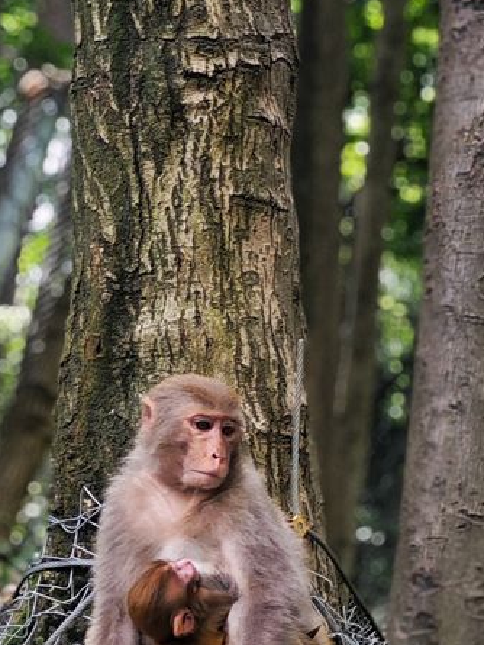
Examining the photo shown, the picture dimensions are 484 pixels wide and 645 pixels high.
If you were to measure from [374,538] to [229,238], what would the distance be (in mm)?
8188

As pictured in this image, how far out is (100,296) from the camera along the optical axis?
4302 millimetres

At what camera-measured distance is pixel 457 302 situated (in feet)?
18.3

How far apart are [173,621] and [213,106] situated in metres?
1.68

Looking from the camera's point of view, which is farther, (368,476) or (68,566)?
(368,476)

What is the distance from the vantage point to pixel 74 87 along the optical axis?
4494 mm

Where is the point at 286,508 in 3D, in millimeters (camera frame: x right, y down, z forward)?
(132, 553, 4312)

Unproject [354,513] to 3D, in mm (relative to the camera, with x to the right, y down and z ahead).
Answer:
(696, 1185, 8956)

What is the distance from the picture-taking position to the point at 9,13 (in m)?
13.0

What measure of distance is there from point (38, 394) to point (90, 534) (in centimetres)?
443

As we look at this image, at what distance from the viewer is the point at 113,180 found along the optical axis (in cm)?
433

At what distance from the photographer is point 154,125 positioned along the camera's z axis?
4.31 metres

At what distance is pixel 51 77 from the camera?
29.8 ft

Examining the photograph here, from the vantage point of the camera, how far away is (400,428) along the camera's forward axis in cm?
1219

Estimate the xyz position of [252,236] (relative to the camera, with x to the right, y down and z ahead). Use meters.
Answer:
(0.03, -0.25, 4.32)

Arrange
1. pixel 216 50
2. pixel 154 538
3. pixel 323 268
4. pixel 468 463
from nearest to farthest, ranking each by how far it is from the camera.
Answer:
pixel 154 538 → pixel 216 50 → pixel 468 463 → pixel 323 268

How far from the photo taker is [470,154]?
18.5ft

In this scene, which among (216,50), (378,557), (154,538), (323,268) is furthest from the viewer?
(378,557)

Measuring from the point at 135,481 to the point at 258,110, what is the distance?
1334 mm

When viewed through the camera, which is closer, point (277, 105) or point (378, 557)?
point (277, 105)

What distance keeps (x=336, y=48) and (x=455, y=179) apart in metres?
2.85

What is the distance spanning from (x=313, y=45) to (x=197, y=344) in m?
4.37

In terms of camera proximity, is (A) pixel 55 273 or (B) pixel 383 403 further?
(B) pixel 383 403
